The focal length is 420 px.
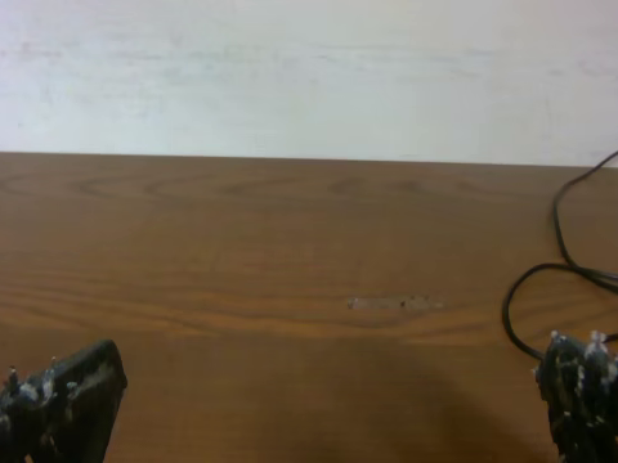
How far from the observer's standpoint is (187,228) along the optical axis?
457 mm

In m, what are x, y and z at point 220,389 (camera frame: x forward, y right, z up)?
(0.284, -0.059, -0.107)

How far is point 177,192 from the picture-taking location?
1.741 feet

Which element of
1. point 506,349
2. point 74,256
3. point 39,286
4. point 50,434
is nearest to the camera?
point 50,434

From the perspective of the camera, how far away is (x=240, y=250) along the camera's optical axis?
1.386 feet

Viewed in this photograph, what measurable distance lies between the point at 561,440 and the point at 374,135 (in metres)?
0.543

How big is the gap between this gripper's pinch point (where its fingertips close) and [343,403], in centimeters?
19.6

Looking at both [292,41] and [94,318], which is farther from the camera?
[292,41]

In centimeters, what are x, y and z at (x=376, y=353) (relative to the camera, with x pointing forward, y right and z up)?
(30.8, 5.0, -9.0)

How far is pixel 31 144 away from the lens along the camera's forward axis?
2.098 feet

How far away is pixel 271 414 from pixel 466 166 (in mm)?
460

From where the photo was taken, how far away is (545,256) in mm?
405

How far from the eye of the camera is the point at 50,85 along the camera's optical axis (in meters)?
0.589

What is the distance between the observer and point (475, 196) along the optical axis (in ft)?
1.687

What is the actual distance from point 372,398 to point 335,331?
65 millimetres

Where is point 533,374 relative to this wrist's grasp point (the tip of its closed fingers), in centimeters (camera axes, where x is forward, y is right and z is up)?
(19.3, 15.6, -6.7)

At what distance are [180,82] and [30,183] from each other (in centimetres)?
23.7

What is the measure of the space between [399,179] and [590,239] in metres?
0.230

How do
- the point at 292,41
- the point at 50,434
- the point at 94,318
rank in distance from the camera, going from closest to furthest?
the point at 50,434
the point at 94,318
the point at 292,41

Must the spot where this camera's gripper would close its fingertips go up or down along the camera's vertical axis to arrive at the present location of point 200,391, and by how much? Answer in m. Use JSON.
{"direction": "down", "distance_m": 0.074}

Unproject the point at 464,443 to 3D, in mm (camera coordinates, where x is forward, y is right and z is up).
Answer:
(248, 94, -128)

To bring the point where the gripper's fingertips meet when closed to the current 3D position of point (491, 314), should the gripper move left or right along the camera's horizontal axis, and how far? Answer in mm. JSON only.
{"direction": "right", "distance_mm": 148}

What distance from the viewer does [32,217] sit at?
479 millimetres

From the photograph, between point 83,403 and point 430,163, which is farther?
point 430,163

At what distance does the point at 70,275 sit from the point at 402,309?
301mm

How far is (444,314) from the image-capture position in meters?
0.341

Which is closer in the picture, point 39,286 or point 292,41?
point 39,286
